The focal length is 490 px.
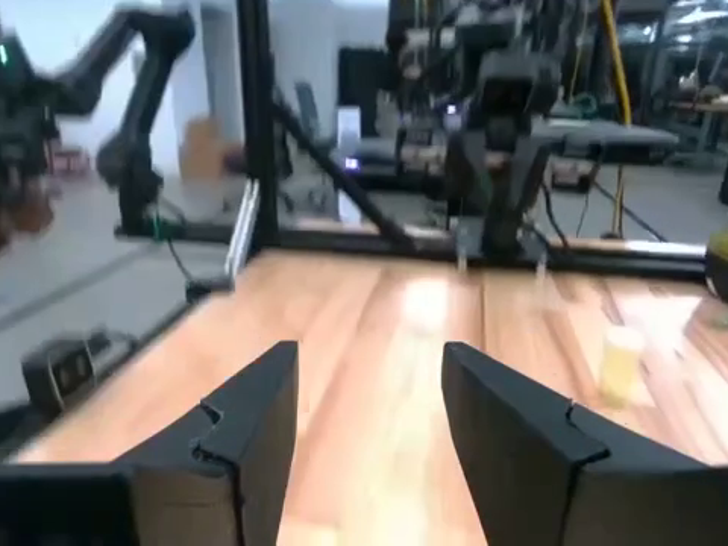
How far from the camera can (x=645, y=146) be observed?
1131 mm

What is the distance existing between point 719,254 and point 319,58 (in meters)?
3.79

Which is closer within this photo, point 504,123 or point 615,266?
point 504,123

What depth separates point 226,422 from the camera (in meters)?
0.07

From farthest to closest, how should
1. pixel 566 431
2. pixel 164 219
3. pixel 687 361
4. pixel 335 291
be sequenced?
pixel 164 219
pixel 335 291
pixel 687 361
pixel 566 431

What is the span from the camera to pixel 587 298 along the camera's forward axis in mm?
634

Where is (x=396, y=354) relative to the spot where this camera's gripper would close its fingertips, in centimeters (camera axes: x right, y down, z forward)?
(2.8, 6.1, 38.1)

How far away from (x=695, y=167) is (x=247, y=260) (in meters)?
4.82

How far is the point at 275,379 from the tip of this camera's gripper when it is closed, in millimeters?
33

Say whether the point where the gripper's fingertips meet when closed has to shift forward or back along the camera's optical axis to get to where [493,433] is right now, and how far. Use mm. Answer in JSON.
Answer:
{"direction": "back", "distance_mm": 28}

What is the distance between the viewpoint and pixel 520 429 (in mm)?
73

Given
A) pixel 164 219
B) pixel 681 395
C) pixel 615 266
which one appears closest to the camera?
pixel 681 395

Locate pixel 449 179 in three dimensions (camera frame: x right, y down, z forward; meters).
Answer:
(0.078, -0.086, 0.461)

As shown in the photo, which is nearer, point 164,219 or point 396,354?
point 396,354

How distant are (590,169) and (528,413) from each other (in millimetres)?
440

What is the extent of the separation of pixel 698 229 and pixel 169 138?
430.3 cm

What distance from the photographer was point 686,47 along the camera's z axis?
419.3 centimetres

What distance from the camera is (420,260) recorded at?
2.473 ft

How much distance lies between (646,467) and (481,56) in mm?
474

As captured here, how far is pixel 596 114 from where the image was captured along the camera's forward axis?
1.45 m

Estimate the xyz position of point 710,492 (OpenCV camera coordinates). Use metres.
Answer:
(0.029, 0.019, 0.043)

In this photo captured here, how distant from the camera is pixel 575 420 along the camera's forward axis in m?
0.07

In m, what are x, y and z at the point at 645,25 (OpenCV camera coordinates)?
(2.321, -2.054, 4.213)

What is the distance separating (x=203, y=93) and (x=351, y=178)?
14.160ft

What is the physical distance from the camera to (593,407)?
41.8 cm

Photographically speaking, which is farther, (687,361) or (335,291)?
(335,291)

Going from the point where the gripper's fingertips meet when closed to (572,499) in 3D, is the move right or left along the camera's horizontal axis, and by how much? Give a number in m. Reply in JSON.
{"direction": "right", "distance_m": 0.023}
